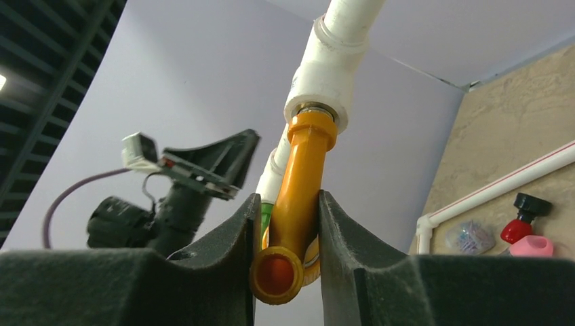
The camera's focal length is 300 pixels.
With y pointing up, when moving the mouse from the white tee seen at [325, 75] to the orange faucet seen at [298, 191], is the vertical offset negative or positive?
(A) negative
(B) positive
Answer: A
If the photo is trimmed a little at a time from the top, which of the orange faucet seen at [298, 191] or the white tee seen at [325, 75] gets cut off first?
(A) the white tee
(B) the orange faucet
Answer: A
